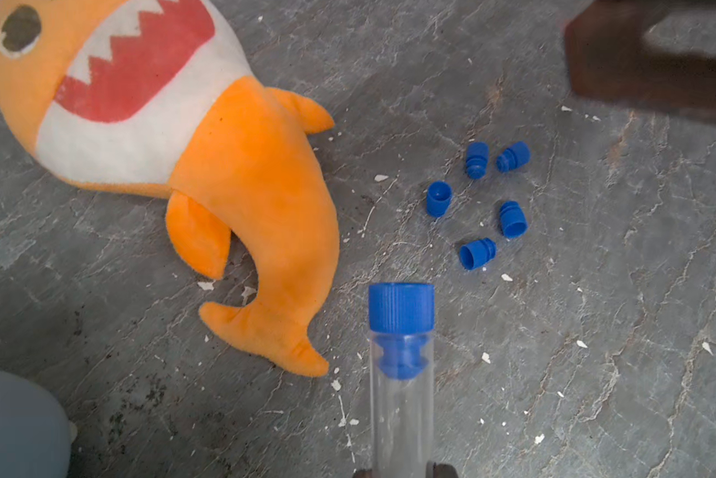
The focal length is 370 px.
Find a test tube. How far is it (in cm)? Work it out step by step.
Position in the image: (399, 303)
Edge pixels: (373, 456), (431, 456)
Apparent span = 431 - 373 = 58 px
Actual span ≈ 1.4 cm
Depth = focal length × actual span / apparent span = 370 × 1.4 / 58 = 8.9 cm
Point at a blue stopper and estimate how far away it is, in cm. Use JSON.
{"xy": [513, 158], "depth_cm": 25.6}
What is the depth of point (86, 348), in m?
0.199
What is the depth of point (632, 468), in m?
0.199
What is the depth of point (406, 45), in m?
0.308
